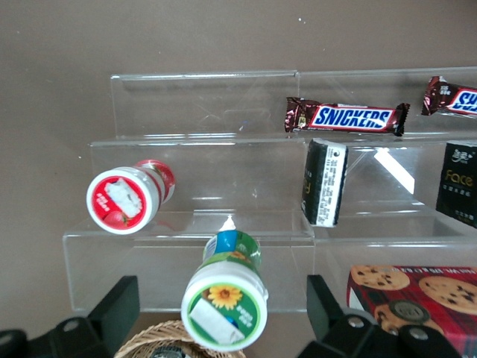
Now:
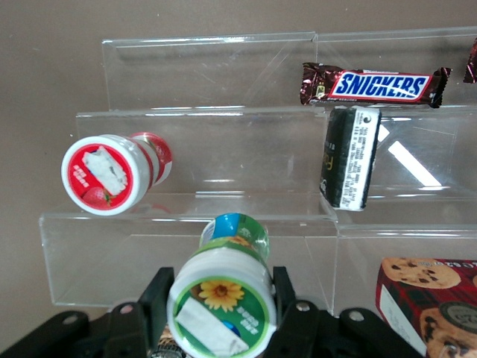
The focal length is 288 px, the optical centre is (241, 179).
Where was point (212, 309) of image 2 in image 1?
[217, 307]
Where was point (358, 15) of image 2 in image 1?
[334, 56]
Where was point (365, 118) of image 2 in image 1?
[335, 153]
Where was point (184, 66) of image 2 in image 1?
[183, 98]
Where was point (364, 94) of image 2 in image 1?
[339, 124]
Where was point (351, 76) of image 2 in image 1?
[327, 109]
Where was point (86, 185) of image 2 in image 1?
[107, 209]
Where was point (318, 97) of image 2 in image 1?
[300, 126]
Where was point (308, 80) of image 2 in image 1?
[292, 112]
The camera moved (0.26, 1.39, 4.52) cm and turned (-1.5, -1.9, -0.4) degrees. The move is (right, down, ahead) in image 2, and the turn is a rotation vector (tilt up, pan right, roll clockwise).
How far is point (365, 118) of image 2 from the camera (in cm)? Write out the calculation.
Same point in image 1: (335, 153)
Lens distortion: small
Without the rotation = (335, 153) rotated by (1.5, 1.9, 0.4) degrees = (346, 146)
Parallax in y = 146 − 118 = 28 px
Pixels from centre = 146 − 179 = -33 px
Depth = (focal length × move down − pixels from centre × move ahead) ÷ parallax = (288 × 1.39 − (-33) × 4.52) ÷ 28 = (400.32 − (-149.16)) ÷ 28 = 549.48 ÷ 28 = 19.6 cm
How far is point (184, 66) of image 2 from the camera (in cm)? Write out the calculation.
Same point in image 1: (183, 98)
Lens distortion: small
Without the rotation = (183, 98) rotated by (1.5, 1.9, 0.4) degrees = (193, 90)
Parallax in y = 90 − 66 = 24 px
Pixels from centre = 90 − 179 = -89 px
Depth = (focal length × move down − pixels from centre × move ahead) ÷ parallax = (288 × 1.39 − (-89) × 4.52) ÷ 24 = (400.32 − (-402.28)) ÷ 24 = 802.6 ÷ 24 = 33.4 cm
